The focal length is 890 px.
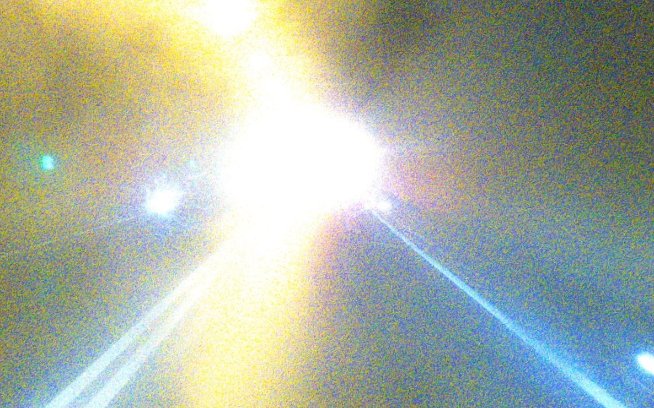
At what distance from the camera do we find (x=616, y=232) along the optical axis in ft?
35.1

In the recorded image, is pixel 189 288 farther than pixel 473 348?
Yes

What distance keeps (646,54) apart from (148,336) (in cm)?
618

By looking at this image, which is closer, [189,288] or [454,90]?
[189,288]

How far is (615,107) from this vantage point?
11.1 metres

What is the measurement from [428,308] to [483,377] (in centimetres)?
326

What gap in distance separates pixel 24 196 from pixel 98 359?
14300mm

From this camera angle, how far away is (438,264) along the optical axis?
13.9 metres

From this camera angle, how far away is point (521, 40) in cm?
1538

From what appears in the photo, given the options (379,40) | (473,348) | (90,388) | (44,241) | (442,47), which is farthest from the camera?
(379,40)

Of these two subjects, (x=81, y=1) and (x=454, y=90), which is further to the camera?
(x=454, y=90)

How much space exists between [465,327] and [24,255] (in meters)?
9.52

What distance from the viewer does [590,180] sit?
11.9 meters

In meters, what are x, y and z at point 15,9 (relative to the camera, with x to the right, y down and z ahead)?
(-6.36, -3.78, 18.04)

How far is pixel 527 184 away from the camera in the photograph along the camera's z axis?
15607mm

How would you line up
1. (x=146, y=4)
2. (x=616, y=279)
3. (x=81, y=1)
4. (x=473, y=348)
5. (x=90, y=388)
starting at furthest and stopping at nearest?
(x=146, y=4) → (x=81, y=1) → (x=616, y=279) → (x=473, y=348) → (x=90, y=388)

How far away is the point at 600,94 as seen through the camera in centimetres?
1164

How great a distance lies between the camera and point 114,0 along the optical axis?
19452mm

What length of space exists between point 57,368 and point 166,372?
79cm

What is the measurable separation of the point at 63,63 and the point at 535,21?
1315cm

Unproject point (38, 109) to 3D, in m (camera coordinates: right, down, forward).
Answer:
(-7.02, -2.19, 21.61)

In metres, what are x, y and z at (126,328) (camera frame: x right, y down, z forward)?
(-1.90, 1.13, 8.48)

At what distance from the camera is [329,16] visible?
22542mm
